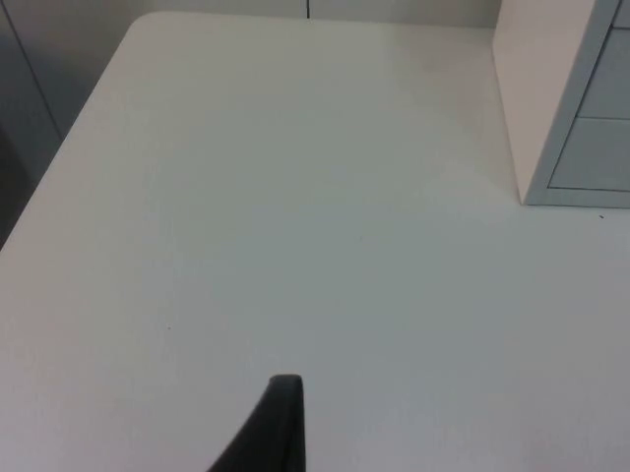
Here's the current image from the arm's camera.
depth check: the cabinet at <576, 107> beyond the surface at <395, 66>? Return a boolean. false
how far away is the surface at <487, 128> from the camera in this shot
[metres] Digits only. 0.603
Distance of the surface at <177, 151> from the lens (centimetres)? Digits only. 57.9
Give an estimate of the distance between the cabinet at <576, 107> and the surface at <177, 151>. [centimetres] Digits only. 35.0
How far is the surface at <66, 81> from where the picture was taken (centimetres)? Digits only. 82.2
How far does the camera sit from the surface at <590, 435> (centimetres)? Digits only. 39.7
